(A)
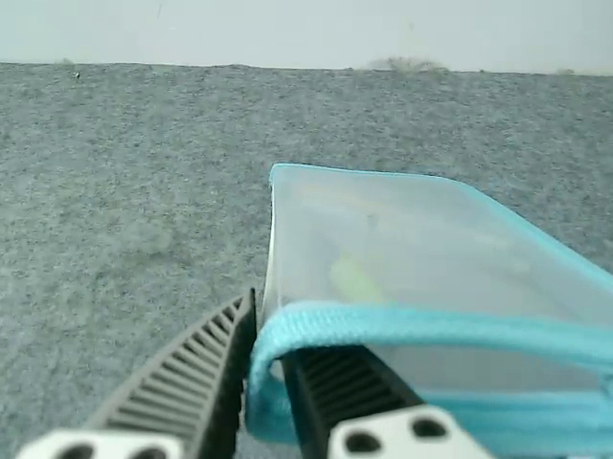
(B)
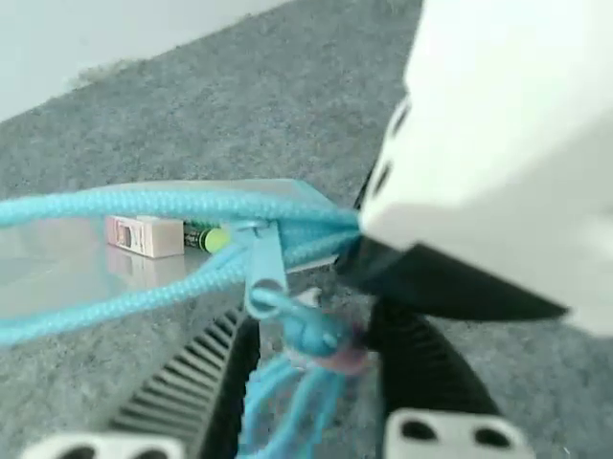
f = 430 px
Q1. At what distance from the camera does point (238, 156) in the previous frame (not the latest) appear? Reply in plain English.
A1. 28.8 cm, roughly.

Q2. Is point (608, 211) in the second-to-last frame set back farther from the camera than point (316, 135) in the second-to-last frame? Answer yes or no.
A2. No

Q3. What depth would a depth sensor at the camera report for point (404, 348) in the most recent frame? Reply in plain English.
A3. It's about 10.1 cm away.

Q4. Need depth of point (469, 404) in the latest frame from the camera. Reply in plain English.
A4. 8.1 cm, roughly.

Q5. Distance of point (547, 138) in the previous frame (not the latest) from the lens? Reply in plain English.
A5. Somewhere near 29.3 cm.

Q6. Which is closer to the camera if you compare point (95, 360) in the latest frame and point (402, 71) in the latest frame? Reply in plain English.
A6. Looks like point (95, 360) in the latest frame.

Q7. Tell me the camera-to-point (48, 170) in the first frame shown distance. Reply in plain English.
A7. Roughly 28.3 cm from the viewpoint.

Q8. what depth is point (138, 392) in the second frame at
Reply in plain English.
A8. Looks like 8.4 cm.

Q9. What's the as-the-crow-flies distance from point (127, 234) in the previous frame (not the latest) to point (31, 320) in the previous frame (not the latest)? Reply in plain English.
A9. It comes to 6.3 cm.

